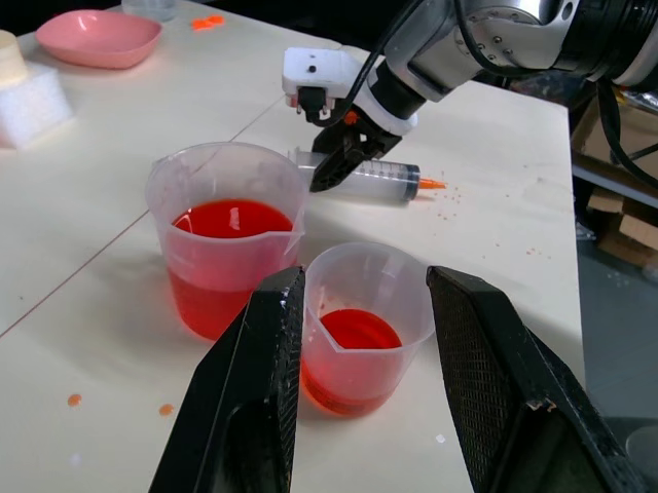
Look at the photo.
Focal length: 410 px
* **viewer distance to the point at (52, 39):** 0.53 m
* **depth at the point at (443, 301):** 0.09 m
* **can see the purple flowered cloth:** 0
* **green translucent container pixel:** not in this picture
